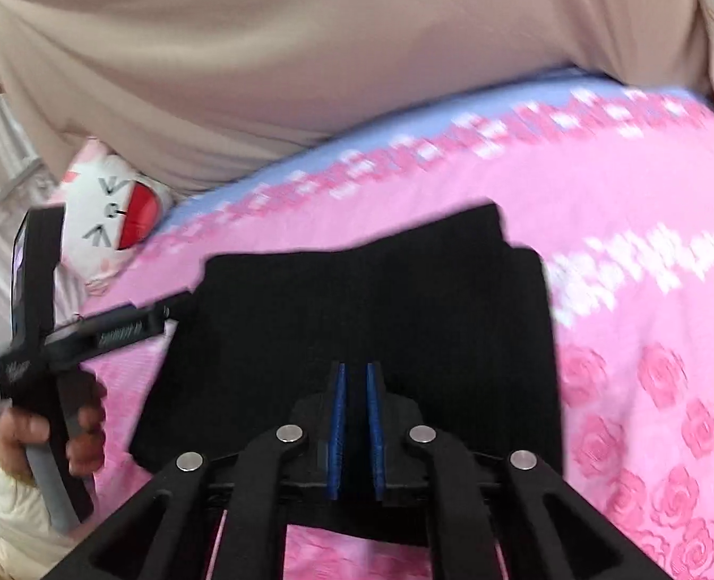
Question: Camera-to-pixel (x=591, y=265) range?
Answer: Around 196 mm.

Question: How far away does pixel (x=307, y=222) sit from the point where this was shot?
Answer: Looks like 417 mm.

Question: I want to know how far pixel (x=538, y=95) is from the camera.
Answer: Close to 388 mm.

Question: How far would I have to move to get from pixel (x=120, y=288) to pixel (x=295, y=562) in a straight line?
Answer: Straight line: 734 mm.

